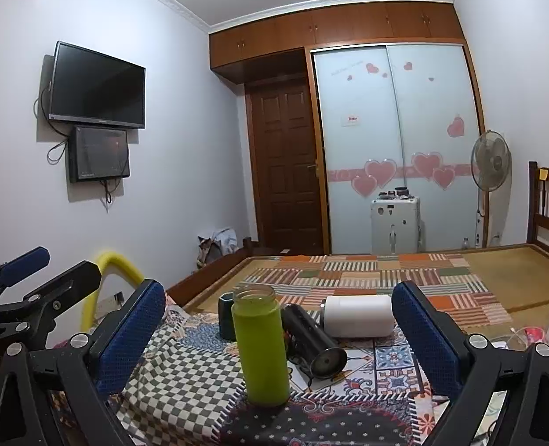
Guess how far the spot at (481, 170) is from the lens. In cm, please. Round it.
141
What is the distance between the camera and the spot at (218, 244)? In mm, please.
2194
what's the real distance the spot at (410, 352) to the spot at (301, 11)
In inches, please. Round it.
108
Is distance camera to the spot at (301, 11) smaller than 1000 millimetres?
no
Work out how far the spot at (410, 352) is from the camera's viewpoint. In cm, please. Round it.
40
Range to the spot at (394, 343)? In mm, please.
436
